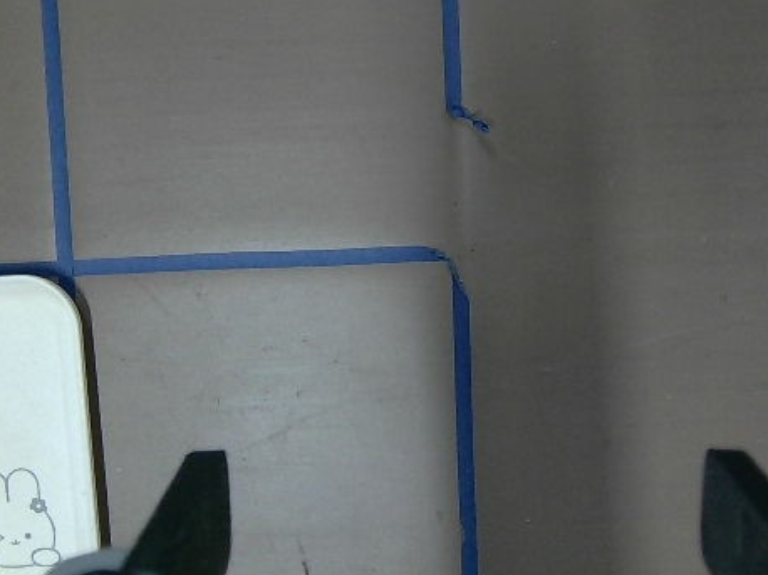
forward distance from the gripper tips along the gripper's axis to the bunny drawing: 30 cm
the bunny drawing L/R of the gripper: left
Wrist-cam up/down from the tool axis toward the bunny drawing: down
